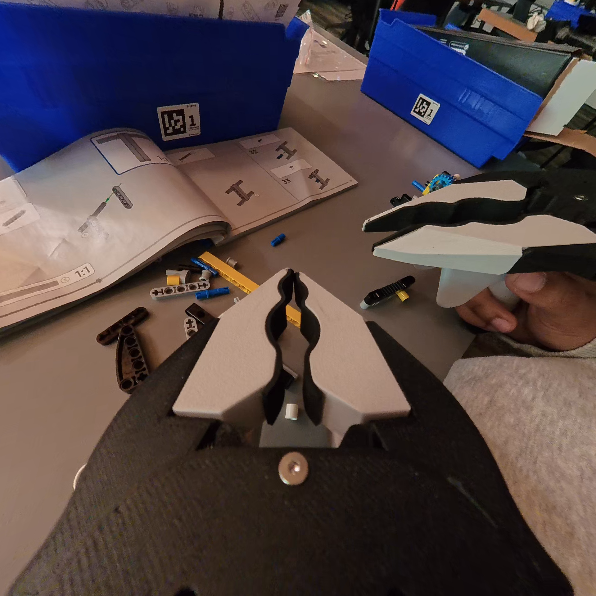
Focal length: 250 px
how far away is the surface at (205,417) from the camera in this shot
Give it in cm. Reply in plain English. Answer: The z-distance from the camera to the surface at (205,417) is 6.4 cm.
what is the distance from camera to the grey table seen at (338,145) minus the distance to the open instruction booklet seen at (129,209)
Give it in cm. Reply in plain English. Answer: How much farther the grey table seen at (338,145) is than the open instruction booklet seen at (129,209) from the camera: 17.1 cm.
If I'm looking through this camera, how far away is the long yellow beam seen at (232,277)? Give it in cm. Reply in plain English. Answer: The estimated depth of the long yellow beam seen at (232,277) from the camera is 19.0 cm.
Could you check if the large blue bin seen at (129,80) is closer to the camera than 10 cm? Answer: No
is the camera less than 9 cm away from the grey sleeve seen at (516,419) Answer: No
How far does the surface at (416,162) lie from the point of view of this shot? Give it in cm. Reply in plain English. Answer: The surface at (416,162) has a depth from the camera of 37.7 cm.
